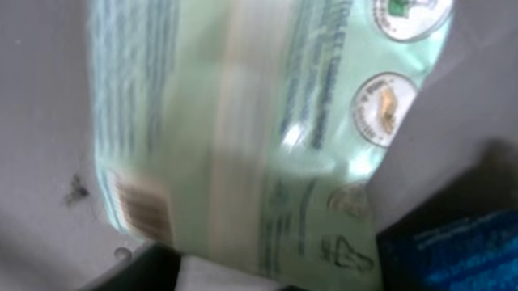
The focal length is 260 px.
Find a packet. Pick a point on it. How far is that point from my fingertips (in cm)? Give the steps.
Where the fingertips would meet: at (257, 239), depth ~ 9.5 cm
Packet: at (254, 91), depth ~ 9.9 cm
Forward = object depth - fingertip depth = 9.9 - 9.5 = 0.4 cm
Right of the fingertips ~ -0.1 cm
Down from the fingertips ~ -5.4 cm
Total distance = sqrt(forward**2 + right**2 + down**2) = sqrt(0.4**2 + (-0.1)**2 + (-5.4)**2) = 5.4 cm
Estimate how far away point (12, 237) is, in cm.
10.9
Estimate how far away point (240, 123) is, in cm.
10.1
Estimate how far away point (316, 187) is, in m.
0.10
